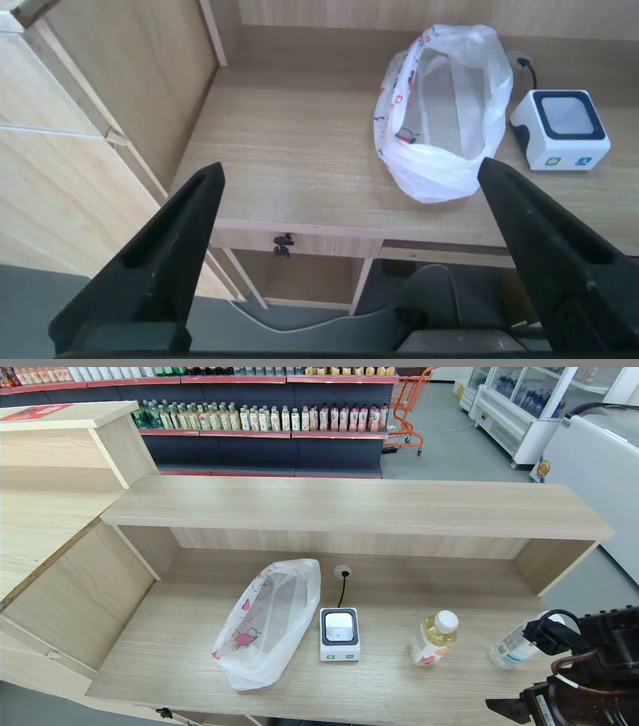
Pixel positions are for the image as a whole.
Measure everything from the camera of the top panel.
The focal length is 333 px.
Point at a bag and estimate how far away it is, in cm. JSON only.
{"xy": [438, 105], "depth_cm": 58.0}
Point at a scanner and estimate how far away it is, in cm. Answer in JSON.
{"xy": [561, 126], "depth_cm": 48.0}
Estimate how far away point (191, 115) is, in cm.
57.8
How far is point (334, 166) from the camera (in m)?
0.51
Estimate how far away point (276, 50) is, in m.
0.68
